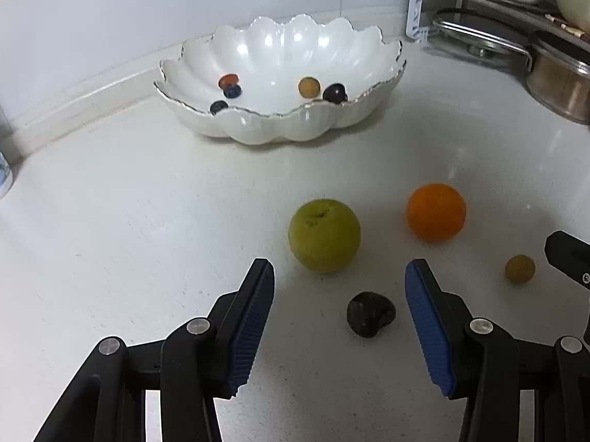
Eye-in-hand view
Would a 3 centimetres slot accommodate the green fruit at (x=323, y=231) widthwise?

Nope

Quick check: how far is the green fruit at (x=323, y=231) from the orange at (x=436, y=208)?

It comes to 8.2 centimetres.

